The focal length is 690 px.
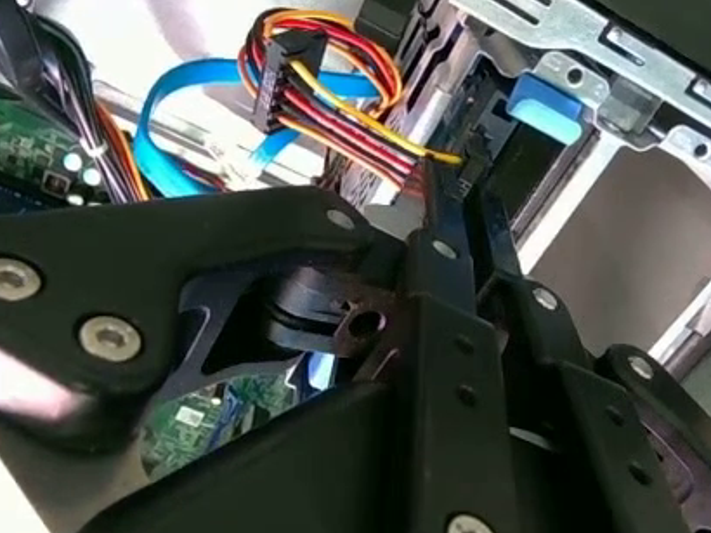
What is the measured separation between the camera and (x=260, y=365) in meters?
0.118

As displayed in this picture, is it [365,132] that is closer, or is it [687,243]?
[365,132]

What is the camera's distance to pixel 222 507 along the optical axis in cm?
6.8

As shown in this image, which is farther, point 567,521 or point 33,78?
point 33,78

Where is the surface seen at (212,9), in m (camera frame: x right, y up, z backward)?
(-0.060, 0.108, -0.292)

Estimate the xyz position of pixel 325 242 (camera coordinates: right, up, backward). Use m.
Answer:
(-0.005, 0.004, -0.107)

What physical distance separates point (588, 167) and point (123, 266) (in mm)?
113

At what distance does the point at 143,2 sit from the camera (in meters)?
0.291

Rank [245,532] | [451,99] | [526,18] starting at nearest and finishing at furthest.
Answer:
[245,532]
[526,18]
[451,99]

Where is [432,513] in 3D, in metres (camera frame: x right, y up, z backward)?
(0.008, -0.024, -0.068)

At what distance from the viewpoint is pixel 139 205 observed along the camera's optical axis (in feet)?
0.312

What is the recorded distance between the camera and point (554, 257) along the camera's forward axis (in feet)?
0.951

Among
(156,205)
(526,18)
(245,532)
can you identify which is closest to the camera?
(245,532)

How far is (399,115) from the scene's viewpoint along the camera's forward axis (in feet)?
0.658

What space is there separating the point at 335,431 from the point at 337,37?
12.2cm

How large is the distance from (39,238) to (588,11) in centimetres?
10.3

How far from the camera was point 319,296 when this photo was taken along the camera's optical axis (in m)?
0.114

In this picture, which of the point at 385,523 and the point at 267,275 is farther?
the point at 267,275

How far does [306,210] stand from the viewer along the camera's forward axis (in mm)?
111

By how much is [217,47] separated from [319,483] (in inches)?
10.23

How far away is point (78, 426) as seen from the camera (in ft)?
0.234

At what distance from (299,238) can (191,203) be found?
1.6 centimetres
